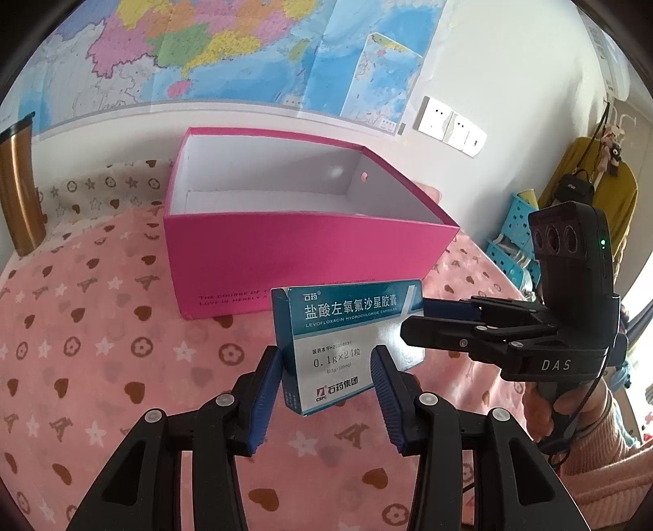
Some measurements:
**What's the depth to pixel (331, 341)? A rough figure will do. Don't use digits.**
thirteen centimetres

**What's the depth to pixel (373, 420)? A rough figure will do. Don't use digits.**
eighteen centimetres

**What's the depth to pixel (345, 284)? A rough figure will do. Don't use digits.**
fourteen centimetres

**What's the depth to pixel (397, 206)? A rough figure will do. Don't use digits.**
thirty-five centimetres

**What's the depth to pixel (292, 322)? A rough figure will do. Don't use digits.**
twelve centimetres

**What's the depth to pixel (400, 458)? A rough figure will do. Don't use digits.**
sixteen centimetres

